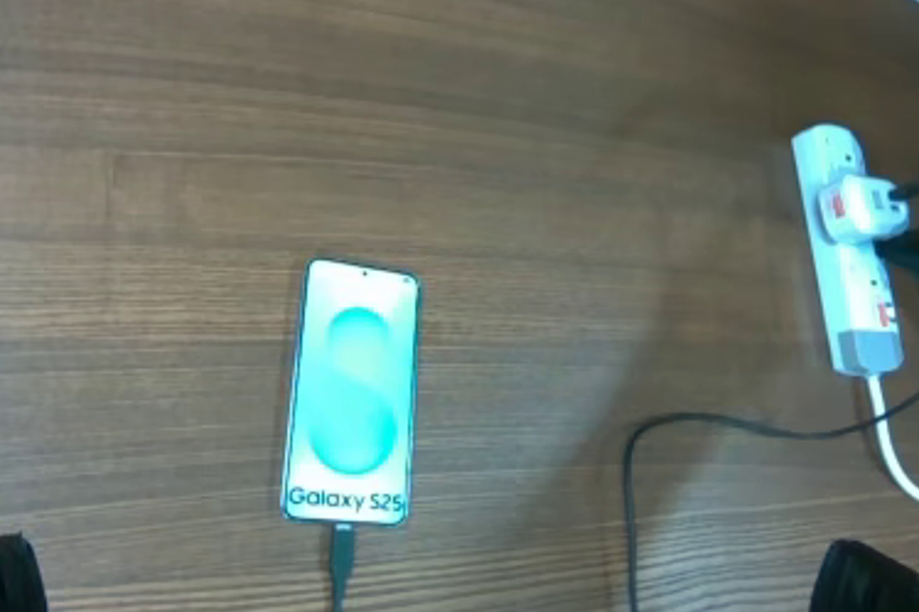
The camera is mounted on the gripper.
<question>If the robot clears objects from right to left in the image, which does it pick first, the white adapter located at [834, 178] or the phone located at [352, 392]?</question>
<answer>the white adapter</answer>
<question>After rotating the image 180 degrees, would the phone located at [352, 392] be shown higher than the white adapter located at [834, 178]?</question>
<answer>yes</answer>
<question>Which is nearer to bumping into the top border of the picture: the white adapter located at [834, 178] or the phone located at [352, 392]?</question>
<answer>the white adapter</answer>
